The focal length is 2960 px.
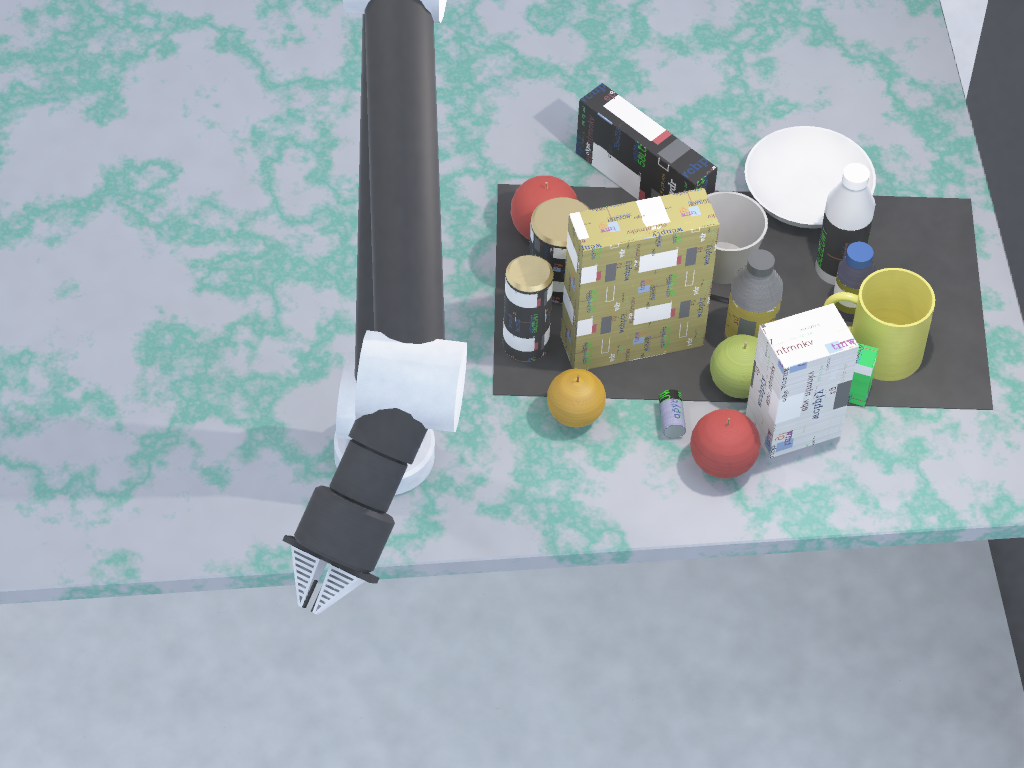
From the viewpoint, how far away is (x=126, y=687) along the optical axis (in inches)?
159.40

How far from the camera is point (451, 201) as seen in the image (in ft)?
11.555

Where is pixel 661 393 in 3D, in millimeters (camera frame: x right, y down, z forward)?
(168, 11, 3331)

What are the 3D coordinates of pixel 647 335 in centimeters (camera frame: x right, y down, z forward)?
(15.4, -5.5, 335.1)

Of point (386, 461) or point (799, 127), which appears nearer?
point (386, 461)

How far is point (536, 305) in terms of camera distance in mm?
3292

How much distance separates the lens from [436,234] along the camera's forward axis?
275.1cm

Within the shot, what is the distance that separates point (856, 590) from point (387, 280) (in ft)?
5.319

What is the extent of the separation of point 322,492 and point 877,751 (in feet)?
5.010

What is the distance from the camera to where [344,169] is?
11.639ft

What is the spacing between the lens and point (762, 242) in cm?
349.6

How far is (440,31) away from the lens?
3692 mm

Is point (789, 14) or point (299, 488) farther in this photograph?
point (789, 14)

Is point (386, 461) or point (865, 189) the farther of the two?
point (865, 189)

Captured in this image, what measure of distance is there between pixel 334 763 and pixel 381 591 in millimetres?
284

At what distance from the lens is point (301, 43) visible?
367.2cm

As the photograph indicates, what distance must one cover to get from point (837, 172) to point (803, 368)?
446 mm

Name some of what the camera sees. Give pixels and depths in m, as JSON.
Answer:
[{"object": "bowl", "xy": [801, 172], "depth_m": 3.559}, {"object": "bottle", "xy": [754, 295], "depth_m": 3.305}]
